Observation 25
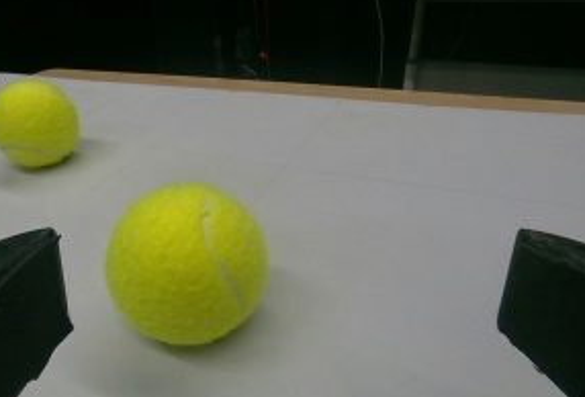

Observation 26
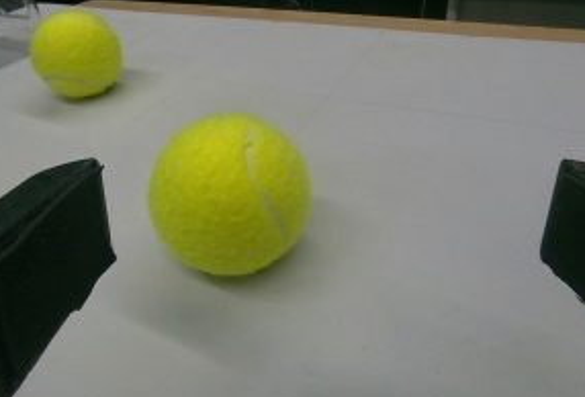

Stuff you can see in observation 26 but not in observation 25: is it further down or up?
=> Down.
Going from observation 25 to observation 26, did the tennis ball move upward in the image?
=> Yes.
